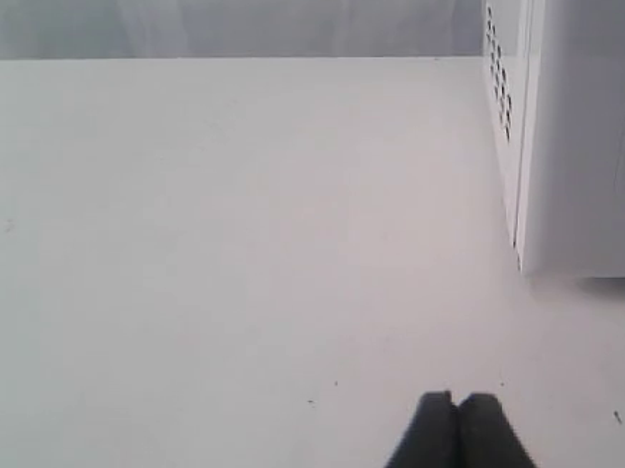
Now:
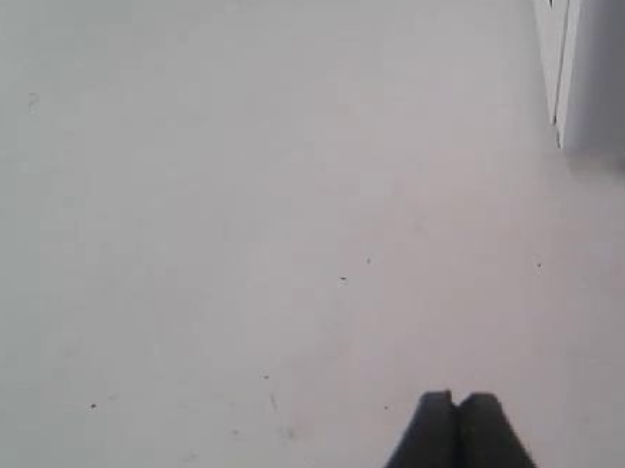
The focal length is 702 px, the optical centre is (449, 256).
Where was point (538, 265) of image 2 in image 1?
[501, 384]
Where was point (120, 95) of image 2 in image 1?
[95, 218]
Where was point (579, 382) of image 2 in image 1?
out of view
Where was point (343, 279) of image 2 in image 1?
[311, 401]
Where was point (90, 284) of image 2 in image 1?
[55, 410]
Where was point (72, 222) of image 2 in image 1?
[40, 347]
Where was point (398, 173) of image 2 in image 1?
[366, 293]
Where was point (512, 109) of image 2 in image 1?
[475, 230]
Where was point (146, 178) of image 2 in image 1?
[117, 300]
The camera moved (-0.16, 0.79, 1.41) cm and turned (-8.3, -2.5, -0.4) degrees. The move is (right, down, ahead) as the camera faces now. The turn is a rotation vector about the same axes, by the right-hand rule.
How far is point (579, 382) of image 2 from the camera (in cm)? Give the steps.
Same point in image 1: out of view, so can't triangulate
Depth by eye ≈ 27.2 cm
